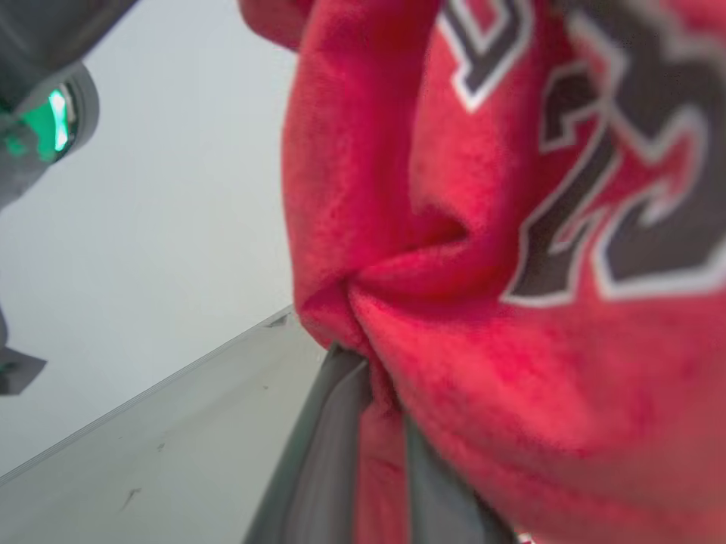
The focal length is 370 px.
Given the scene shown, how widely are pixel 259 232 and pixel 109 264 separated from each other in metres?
0.259

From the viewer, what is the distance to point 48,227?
52.8 cm

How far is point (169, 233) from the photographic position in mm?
646

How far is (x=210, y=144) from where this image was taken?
25.10 inches

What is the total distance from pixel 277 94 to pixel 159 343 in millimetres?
505

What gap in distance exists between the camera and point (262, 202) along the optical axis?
2.365 feet

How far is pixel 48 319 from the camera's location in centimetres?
54.2

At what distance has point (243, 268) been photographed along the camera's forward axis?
74.4 cm

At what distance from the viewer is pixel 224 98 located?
2.056 ft

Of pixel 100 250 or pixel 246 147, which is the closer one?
pixel 100 250

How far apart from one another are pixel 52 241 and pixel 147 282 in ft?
0.500

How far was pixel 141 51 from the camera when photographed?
1.779 ft

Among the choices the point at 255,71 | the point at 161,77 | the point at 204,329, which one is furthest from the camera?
the point at 204,329

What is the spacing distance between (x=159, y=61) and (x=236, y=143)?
0.512 feet

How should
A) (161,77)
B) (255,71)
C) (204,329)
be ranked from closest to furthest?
(161,77), (255,71), (204,329)

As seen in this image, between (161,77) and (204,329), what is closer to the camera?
(161,77)

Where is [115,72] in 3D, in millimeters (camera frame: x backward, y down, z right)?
(-532, -282, -349)

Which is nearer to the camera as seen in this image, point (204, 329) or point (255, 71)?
point (255, 71)

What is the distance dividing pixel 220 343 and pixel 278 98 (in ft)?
1.616

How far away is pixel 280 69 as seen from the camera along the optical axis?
66.2 cm

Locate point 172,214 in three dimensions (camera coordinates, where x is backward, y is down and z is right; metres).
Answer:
(-0.639, -0.097, -0.324)

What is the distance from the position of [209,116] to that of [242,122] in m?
0.054

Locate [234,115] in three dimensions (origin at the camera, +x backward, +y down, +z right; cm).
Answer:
(-64.4, -26.5, -21.6)
